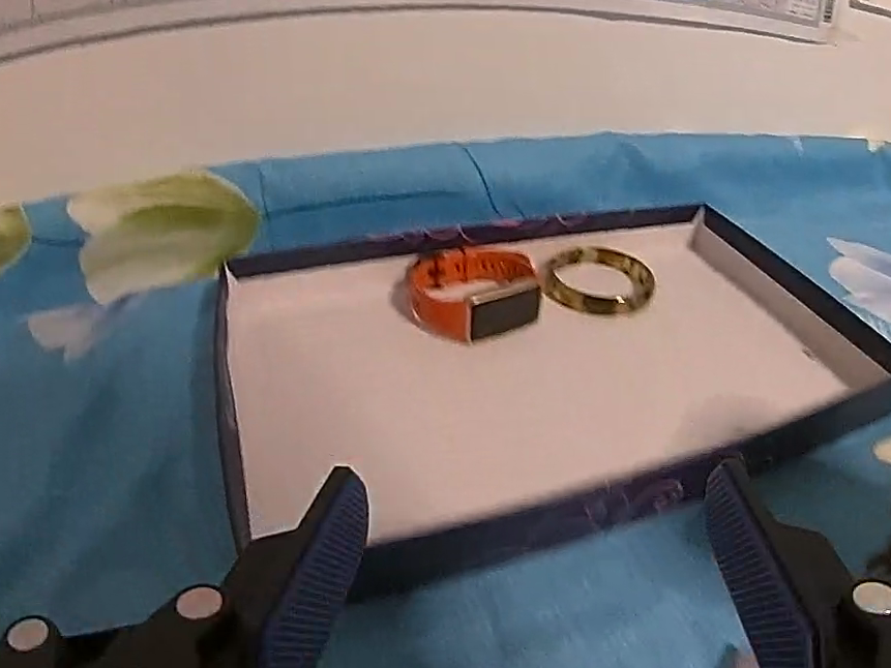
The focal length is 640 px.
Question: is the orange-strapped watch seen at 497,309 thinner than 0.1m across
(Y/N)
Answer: Y.

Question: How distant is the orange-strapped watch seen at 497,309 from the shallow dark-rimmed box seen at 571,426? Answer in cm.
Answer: Approximately 7.0cm.

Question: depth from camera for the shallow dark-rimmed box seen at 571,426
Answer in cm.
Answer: Approximately 26.0cm.

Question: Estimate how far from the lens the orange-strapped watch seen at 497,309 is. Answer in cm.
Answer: Approximately 29.8cm.

